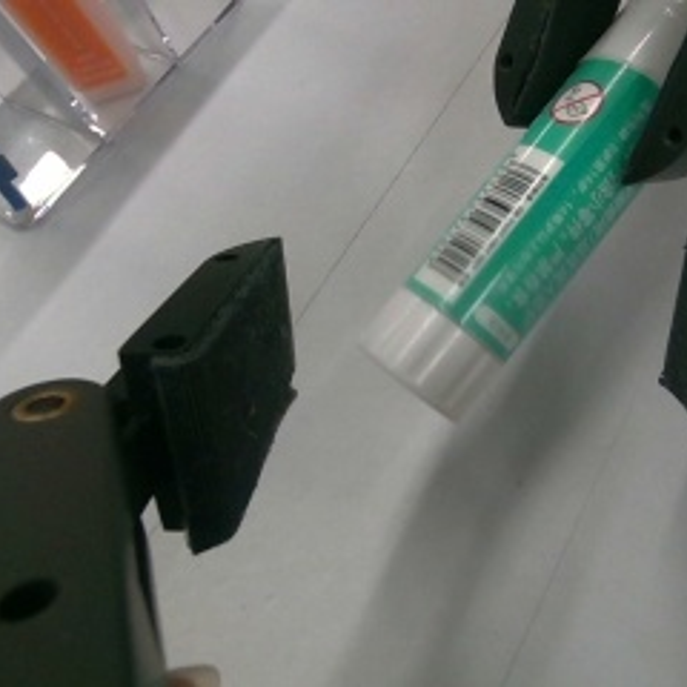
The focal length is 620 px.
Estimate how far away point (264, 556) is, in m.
0.150
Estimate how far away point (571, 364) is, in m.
0.161
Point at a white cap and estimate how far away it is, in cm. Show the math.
Location: (416, 344)
Endpoints: (381, 315), (480, 394)
Size in pixels = √((480 − 381)² + (394 − 315)²) = 127 px
Actual size ≈ 2.3 cm
Distance = focal length × actual size ÷ size in pixels = 620 × 2.3 ÷ 127 = 11.2 cm
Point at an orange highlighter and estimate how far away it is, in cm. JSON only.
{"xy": [72, 27], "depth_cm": 19.5}
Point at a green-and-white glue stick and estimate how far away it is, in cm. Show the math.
Location: (459, 316)
Endpoints: (508, 158), (601, 233)
Size in pixels = √((601 − 508)² + (233 − 158)²) = 119 px
Actual size ≈ 2.2 cm
Distance = focal length × actual size ÷ size in pixels = 620 × 2.2 ÷ 119 = 11.5 cm
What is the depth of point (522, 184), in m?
0.113
